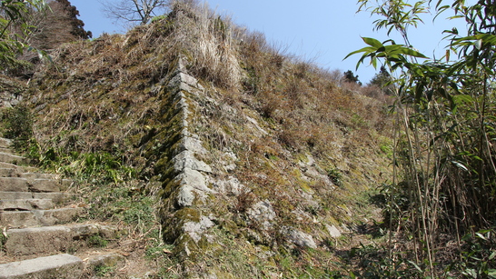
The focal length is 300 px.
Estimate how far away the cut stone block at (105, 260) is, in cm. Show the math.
Opposite edges: (87, 262), (123, 258)
Real size ≈ 30.0 cm
Size in the image = √((123 - 87)² + (262 - 258)²) = 36 px
Depth = focal length · real size / size in the image = 300 · 30.0 / 36 = 250.0 cm
